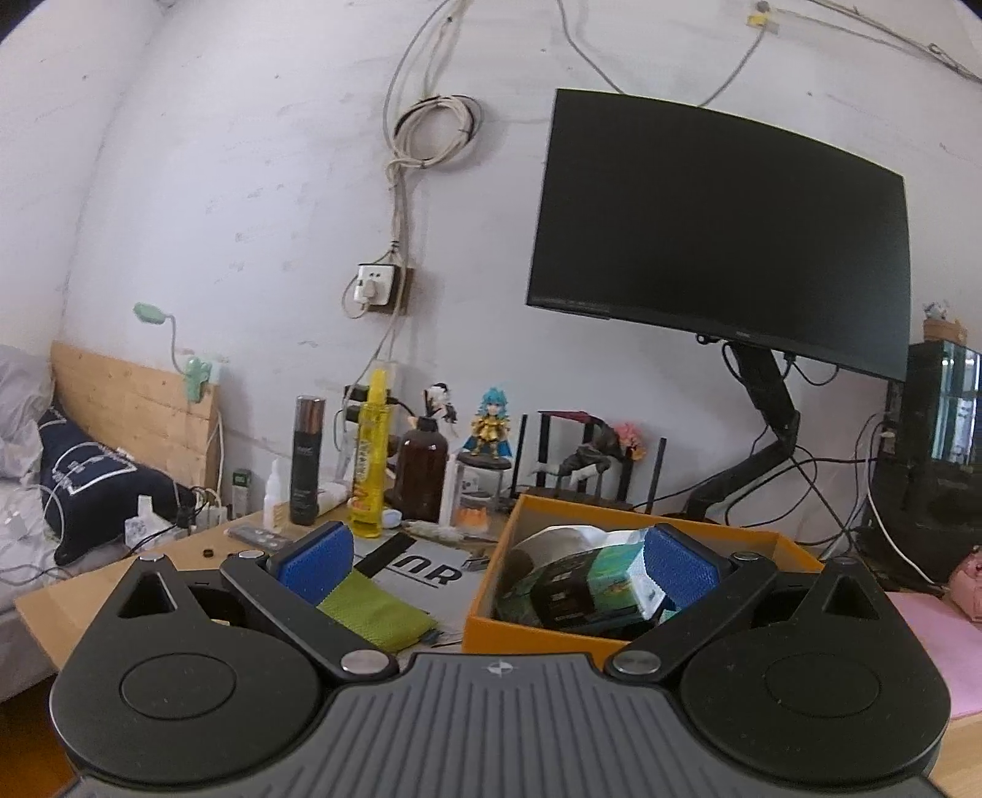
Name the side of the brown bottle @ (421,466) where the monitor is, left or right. right
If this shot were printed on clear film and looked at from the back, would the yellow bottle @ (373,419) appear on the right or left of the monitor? right
